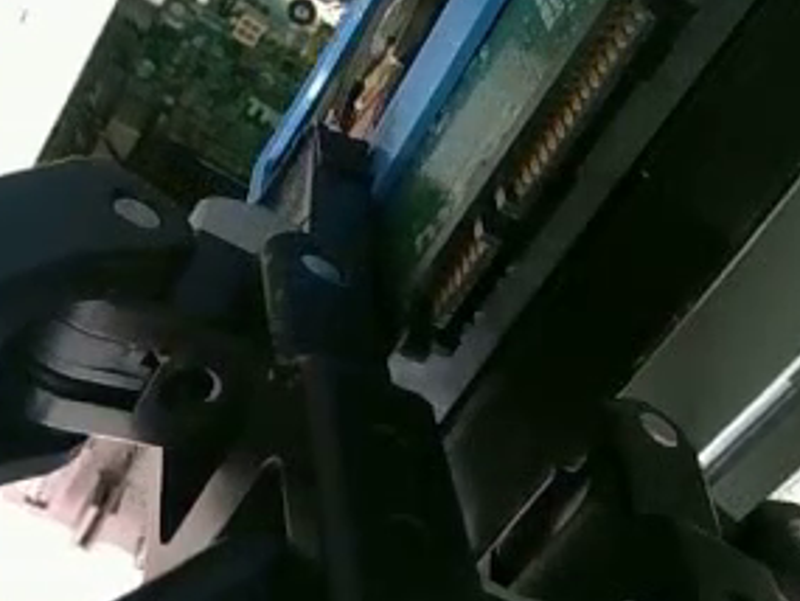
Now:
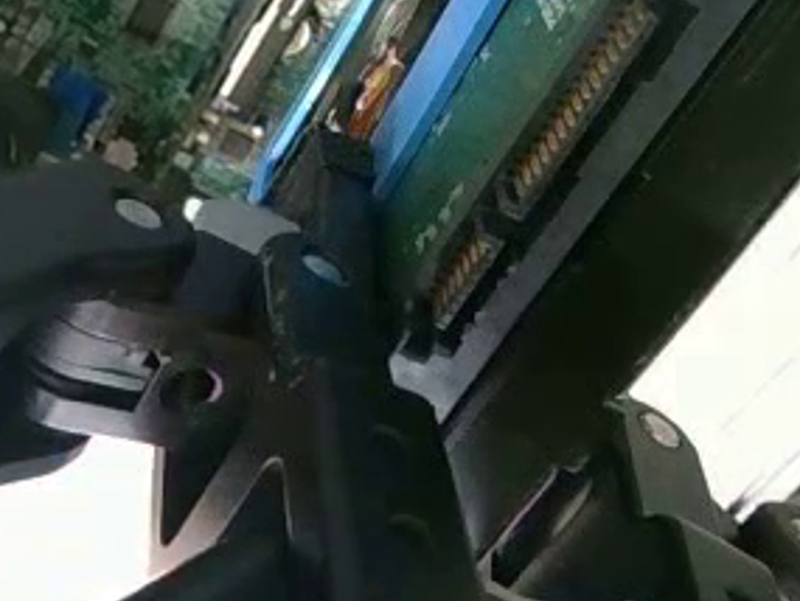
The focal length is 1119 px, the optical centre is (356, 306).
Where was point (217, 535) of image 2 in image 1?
on the gripper
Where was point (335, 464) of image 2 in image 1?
on the gripper
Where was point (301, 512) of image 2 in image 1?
on the gripper
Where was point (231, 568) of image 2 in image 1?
on the gripper
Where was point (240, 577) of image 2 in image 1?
on the gripper
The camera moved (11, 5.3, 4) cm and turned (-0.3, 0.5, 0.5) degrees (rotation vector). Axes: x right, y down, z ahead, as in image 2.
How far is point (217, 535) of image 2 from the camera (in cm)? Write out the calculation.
In image 1: it moves with the camera, so can't triangulate
Depth ≈ 10.0 cm
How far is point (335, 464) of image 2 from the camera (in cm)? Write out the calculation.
In image 1: it moves with the camera, so can't triangulate
Depth ≈ 8.5 cm
